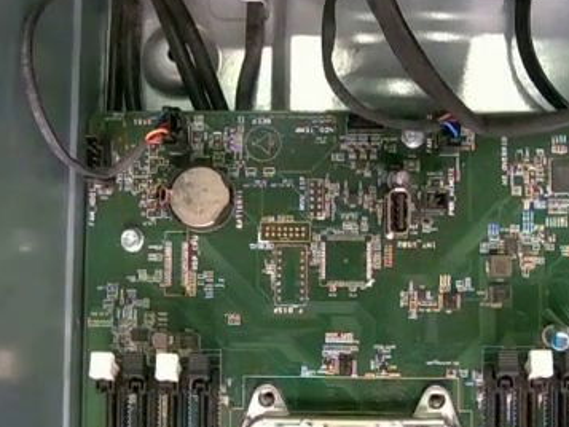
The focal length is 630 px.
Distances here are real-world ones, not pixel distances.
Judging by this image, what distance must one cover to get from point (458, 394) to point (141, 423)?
0.105 m

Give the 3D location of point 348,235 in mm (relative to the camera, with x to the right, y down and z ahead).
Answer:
(22, 7, 211)

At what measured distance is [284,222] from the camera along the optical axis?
21.3 centimetres

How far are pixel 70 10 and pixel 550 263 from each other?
7.03 inches

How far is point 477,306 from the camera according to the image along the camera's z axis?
205mm

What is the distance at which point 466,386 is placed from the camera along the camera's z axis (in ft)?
0.664

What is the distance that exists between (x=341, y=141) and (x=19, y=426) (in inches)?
5.17

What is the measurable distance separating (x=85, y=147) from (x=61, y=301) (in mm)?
53

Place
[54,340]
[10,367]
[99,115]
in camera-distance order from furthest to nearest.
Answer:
[99,115], [54,340], [10,367]

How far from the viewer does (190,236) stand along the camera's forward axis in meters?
0.216

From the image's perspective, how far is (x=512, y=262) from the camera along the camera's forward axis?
0.205 m

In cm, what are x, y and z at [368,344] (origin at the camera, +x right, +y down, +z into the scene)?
(2.8, 4.4, 20.7)

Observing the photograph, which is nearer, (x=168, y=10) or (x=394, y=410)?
(x=394, y=410)

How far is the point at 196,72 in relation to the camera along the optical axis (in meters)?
0.232

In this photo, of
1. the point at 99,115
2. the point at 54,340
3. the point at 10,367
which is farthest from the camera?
the point at 99,115

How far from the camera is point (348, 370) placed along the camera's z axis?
206 millimetres

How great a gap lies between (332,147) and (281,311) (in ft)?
0.190

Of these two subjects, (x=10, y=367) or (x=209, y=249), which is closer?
(x=10, y=367)

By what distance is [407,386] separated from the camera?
0.204m

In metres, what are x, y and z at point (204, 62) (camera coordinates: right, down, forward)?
(-0.028, -0.054, 0.231)

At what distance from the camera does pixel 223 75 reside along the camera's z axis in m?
0.237

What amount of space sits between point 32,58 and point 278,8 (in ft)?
0.294
